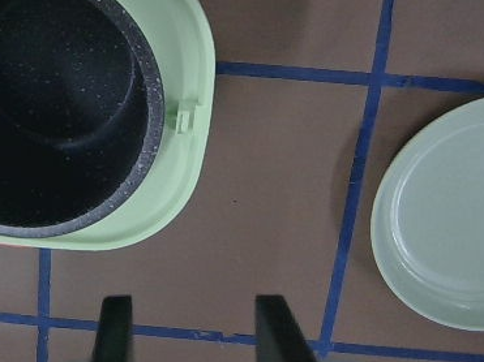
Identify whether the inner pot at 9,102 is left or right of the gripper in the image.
Looks like left.

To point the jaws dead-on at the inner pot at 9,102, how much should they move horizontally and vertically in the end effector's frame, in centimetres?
It's 11.2 cm to the left and 4.2 cm up.

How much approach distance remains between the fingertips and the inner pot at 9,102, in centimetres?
Estimated 27.2 cm.

